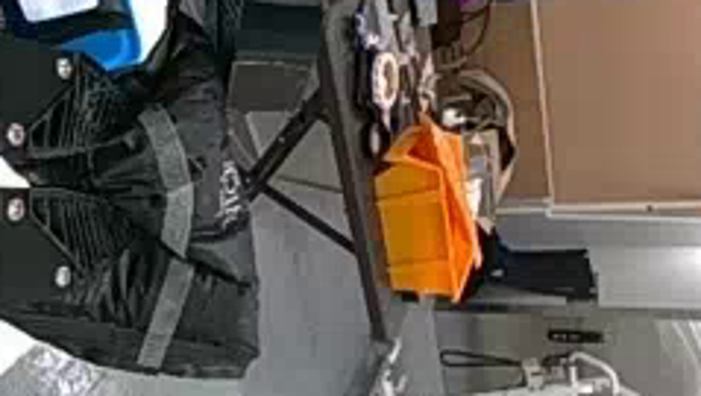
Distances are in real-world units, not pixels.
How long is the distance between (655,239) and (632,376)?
1.046 metres

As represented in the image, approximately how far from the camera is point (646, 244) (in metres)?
4.625

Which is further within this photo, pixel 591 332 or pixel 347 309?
pixel 591 332

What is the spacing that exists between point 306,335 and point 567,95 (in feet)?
6.012

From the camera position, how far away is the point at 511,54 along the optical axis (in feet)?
10.877

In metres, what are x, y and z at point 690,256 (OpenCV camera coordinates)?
(2.394, 0.410, 4.526)

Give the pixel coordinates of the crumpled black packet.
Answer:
(189,259)

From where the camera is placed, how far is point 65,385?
1.549m

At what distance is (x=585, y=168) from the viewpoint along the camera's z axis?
11.422 ft

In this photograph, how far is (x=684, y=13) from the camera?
3.032 m

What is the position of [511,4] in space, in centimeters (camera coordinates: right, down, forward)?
(82.0, -99.0, 321.1)

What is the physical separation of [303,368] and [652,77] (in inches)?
87.30

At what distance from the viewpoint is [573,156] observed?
3.469 metres

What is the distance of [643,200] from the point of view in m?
3.471

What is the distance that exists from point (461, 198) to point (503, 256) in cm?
392.7

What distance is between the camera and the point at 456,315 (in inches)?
191.56

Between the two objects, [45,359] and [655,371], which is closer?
[45,359]

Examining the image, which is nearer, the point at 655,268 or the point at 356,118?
the point at 356,118
